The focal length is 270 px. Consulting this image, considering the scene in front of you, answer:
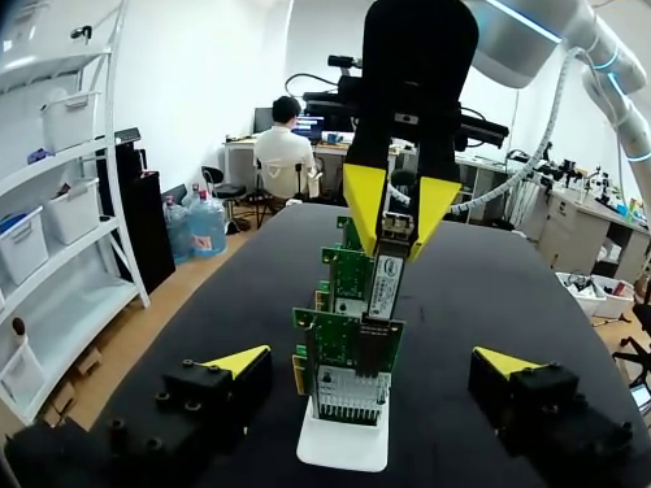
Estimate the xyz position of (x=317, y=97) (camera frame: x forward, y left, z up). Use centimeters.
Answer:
(17.4, 0.9, 10.3)

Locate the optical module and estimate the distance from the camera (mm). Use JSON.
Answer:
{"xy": [386, 265], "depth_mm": 130}

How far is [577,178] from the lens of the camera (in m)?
1.41

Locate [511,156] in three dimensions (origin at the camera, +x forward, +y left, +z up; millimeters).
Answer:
(1971, -1649, 826)

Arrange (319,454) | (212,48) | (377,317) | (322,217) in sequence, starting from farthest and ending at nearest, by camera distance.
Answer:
1. (212,48)
2. (322,217)
3. (319,454)
4. (377,317)

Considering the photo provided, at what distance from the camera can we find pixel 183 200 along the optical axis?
6.695ft

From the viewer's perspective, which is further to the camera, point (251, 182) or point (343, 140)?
point (251, 182)

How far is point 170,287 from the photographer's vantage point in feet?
5.27

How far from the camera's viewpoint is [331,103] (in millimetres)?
174

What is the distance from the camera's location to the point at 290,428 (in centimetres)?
21.5

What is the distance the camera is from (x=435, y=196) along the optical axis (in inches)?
5.94

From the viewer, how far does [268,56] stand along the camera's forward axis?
276.1cm

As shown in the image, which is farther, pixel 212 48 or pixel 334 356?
pixel 212 48

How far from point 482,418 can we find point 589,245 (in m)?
2.05

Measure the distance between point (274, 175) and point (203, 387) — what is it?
2198mm

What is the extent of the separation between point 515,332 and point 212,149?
289.3 cm

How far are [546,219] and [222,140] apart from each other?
316.7 centimetres

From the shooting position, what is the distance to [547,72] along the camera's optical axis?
1.84 m
